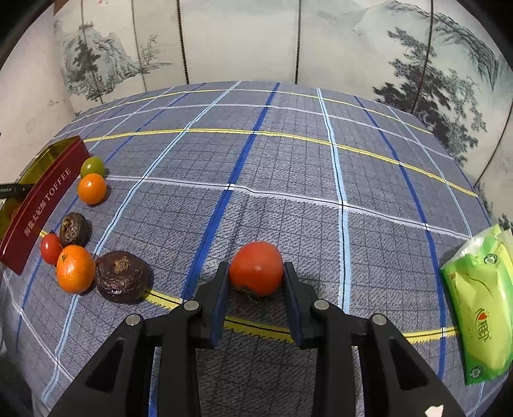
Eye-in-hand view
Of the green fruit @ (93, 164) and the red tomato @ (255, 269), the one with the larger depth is the green fruit.
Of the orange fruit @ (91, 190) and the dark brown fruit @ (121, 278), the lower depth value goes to the dark brown fruit.
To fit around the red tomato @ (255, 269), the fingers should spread 3 cm.
